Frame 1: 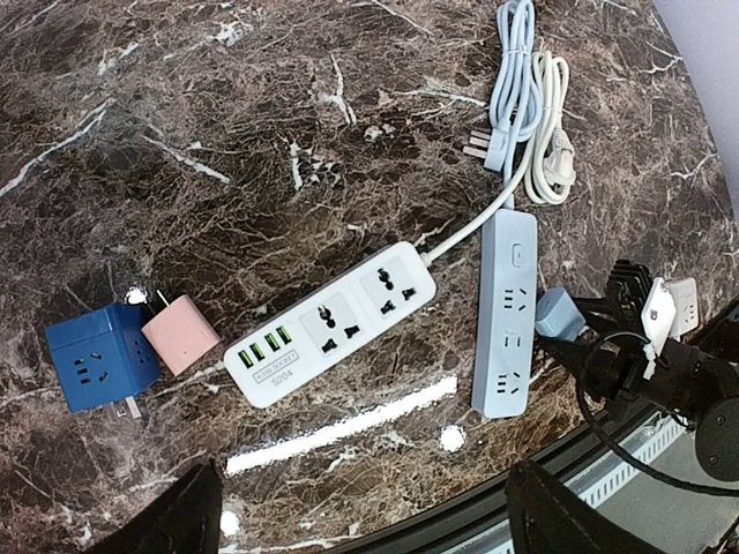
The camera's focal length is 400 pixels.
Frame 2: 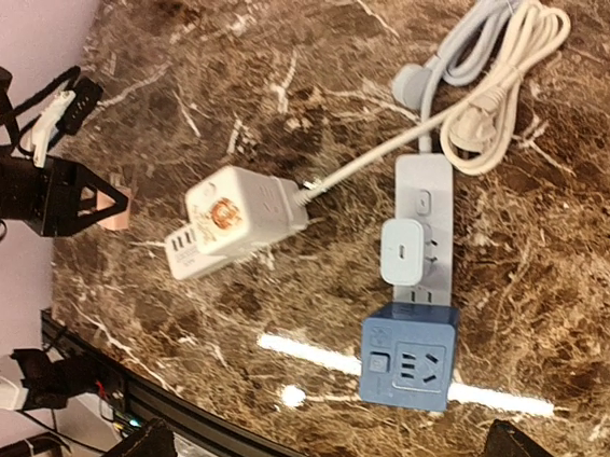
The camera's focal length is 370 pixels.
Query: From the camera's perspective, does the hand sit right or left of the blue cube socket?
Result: Left.
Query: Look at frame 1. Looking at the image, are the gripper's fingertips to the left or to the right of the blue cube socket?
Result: Right.
